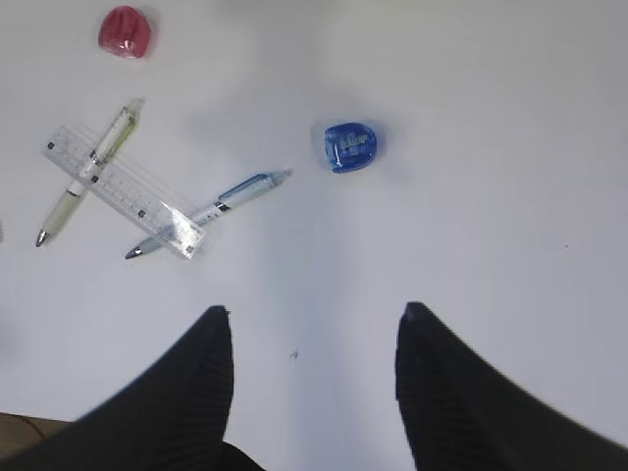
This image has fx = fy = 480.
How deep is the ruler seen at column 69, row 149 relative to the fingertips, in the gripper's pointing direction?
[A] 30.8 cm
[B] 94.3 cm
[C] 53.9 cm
A

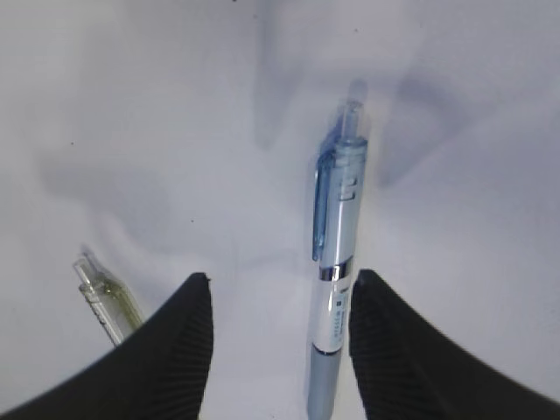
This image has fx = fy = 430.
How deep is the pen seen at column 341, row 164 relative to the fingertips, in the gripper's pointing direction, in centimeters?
2.7 cm

